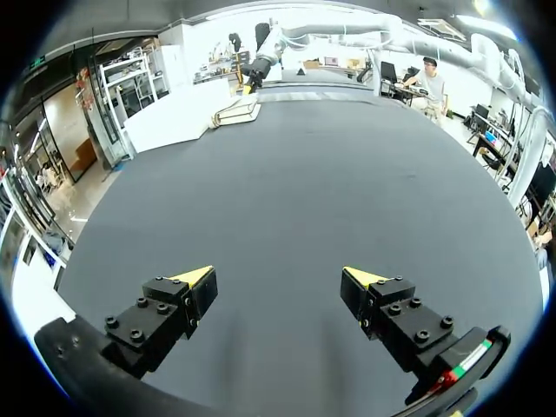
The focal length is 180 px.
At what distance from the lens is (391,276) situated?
0.622ft

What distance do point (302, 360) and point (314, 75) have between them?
2128mm

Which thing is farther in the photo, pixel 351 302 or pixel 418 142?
pixel 418 142

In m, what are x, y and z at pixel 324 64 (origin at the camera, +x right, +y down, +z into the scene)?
(1.161, -3.537, 3.441)

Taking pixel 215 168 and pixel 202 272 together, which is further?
pixel 215 168

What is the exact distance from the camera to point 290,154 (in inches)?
15.72

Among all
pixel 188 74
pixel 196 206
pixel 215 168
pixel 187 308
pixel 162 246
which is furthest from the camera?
pixel 188 74

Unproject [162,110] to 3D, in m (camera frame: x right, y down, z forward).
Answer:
(-0.358, -0.301, 0.433)

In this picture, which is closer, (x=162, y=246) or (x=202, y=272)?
(x=202, y=272)

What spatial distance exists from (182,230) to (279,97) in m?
0.83

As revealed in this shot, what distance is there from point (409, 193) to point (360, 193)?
0.363 feet

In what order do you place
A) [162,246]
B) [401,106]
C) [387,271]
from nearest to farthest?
[387,271] → [162,246] → [401,106]

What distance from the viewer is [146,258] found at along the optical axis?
235mm

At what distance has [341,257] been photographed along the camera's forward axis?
22.0cm

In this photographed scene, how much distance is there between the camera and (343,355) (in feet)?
0.45

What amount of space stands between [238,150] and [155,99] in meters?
3.88

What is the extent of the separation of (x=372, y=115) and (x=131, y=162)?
0.94 metres

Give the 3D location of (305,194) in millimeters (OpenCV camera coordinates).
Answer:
(47, -22, 307)

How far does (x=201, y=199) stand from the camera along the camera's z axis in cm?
32.0

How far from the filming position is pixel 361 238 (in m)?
0.23

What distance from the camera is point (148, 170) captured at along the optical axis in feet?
1.43

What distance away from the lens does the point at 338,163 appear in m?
0.36

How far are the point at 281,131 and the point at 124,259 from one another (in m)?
0.49
